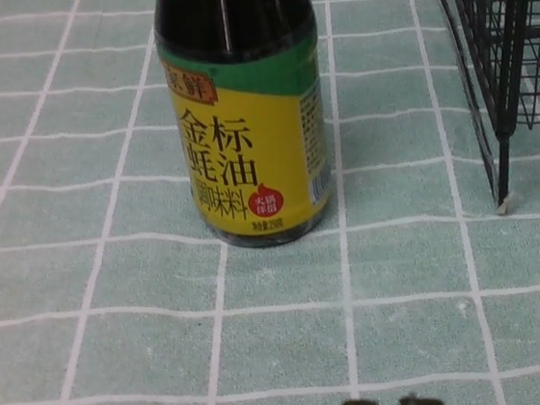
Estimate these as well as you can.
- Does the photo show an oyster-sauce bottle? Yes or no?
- yes
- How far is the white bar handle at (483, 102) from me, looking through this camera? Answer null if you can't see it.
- null
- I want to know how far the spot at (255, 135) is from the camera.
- approximately 31.0 centimeters
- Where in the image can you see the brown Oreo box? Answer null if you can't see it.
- null
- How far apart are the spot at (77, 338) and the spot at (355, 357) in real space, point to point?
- approximately 9.8 centimeters
